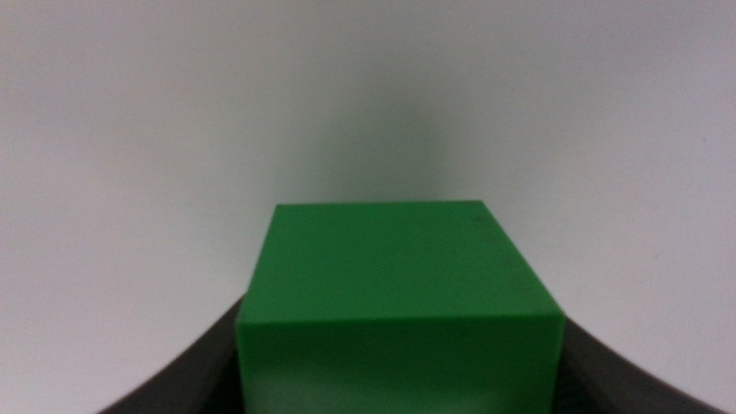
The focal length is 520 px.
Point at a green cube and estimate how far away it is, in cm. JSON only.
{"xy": [396, 276], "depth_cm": 10.1}
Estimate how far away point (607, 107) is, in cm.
15.2
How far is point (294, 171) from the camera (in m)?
0.152
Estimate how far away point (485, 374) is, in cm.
9.1
